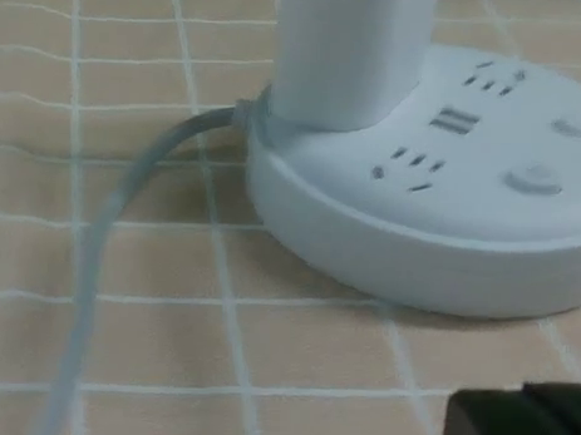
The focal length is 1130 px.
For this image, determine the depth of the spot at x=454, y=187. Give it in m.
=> About 0.369 metres.
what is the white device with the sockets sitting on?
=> it's sitting on a tan surface with pale lines across it.
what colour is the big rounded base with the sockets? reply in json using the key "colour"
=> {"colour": "white"}
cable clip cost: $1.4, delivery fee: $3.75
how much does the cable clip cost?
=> the cable clip costs $1.4.
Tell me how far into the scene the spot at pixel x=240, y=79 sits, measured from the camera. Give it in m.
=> I'd estimate 0.474 metres.
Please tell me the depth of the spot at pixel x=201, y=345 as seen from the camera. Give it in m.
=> Roughly 0.342 metres.
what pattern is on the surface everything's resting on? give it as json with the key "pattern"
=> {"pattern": "grid"}
